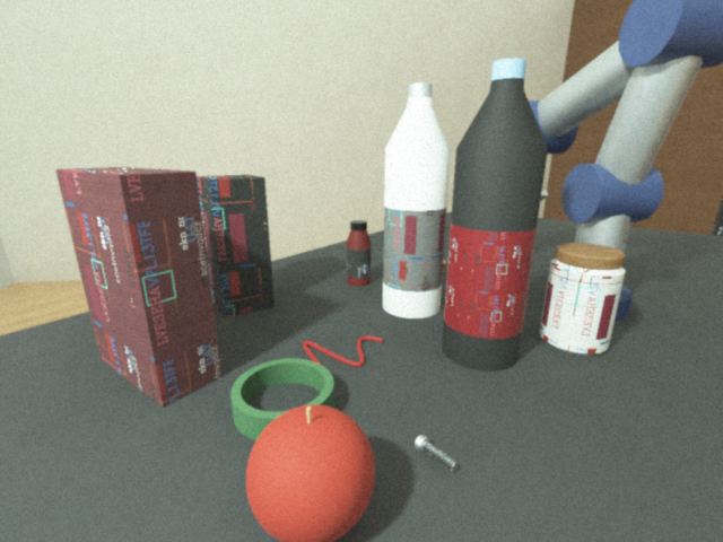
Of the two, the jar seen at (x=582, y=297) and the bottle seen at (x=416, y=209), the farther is the bottle.
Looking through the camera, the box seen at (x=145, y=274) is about 32.1 centimetres away.
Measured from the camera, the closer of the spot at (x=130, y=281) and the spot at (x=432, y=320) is the spot at (x=130, y=281).
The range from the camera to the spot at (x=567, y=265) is 43.2 centimetres.
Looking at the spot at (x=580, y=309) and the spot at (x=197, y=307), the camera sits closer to the spot at (x=197, y=307).
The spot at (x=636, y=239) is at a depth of 101.7 centimetres.
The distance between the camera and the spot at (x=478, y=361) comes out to 41.4 centimetres.
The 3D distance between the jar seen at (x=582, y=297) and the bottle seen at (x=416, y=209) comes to 22.0 centimetres.
